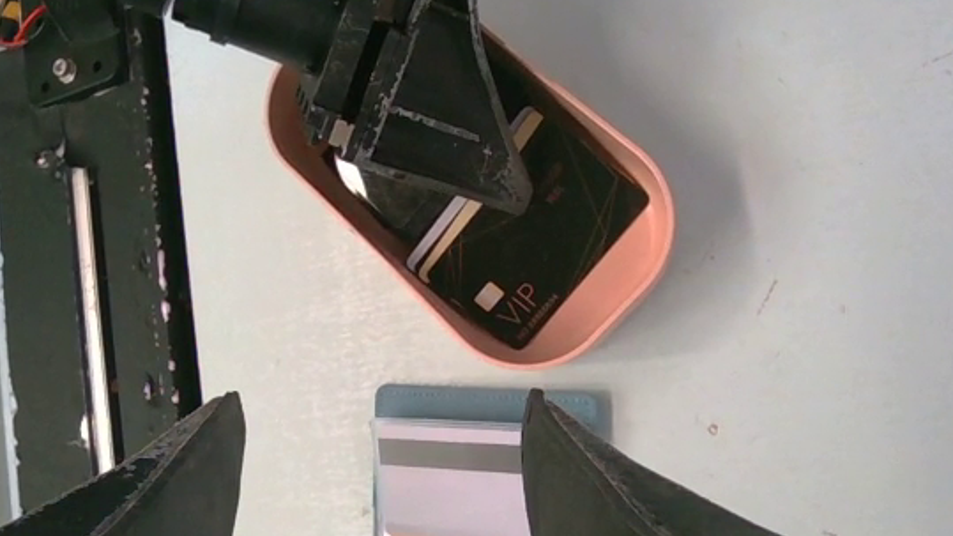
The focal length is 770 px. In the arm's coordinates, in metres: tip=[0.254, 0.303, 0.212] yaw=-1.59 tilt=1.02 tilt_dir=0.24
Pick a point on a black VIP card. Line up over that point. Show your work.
Black VIP card: pixel (510, 264)
Spot straight below the gripper: (554, 398)
Offset right in the image ≈ -0.016 m
Offset up in the image ≈ 0.059 m
Image right, in the arm's axes = (cos(yaw), sin(yaw)) = (cos(-1.59), sin(-1.59)) = (-0.019, -1.000)
Image up, in the arm's axes = (-sin(yaw), cos(yaw)) = (1.000, -0.019)
Move = offset right · image right + offset up · image up = -0.016 · (-0.019, -1.000) + 0.059 · (1.000, -0.019) = (0.059, 0.015) m
New position = tip + move = (0.254, 0.303) + (0.059, 0.015) = (0.313, 0.318) m
Distance to move = √(0.059² + 0.015²) = 0.061 m
Lined up before moving (within 0.02 m)? 0.061 ≥ 0.02, so no
